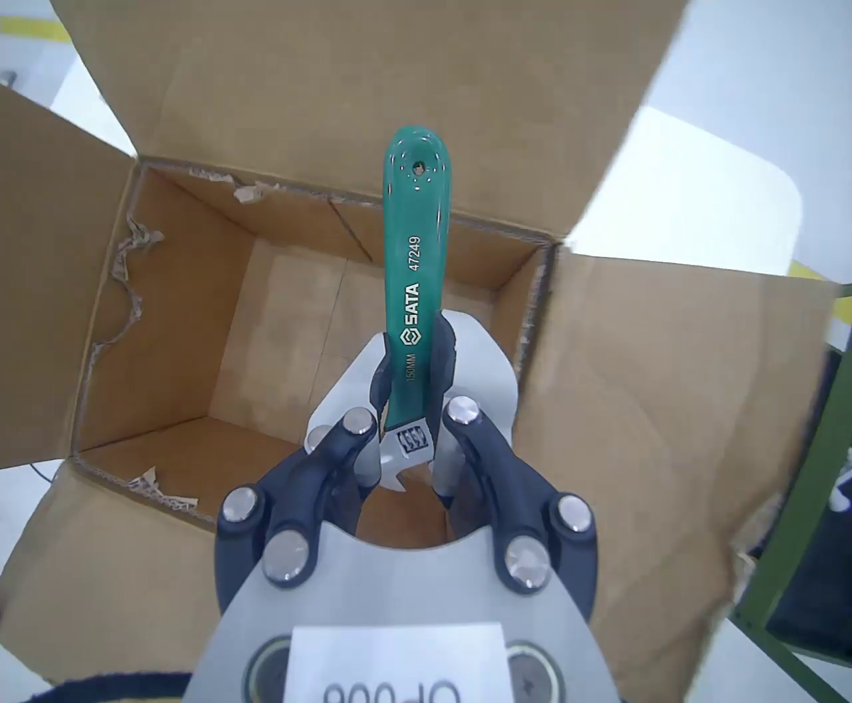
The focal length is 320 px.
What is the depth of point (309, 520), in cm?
6.3
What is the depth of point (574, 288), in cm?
18.0
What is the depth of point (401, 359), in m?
0.126
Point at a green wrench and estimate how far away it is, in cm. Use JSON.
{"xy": [418, 174], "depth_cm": 9.8}
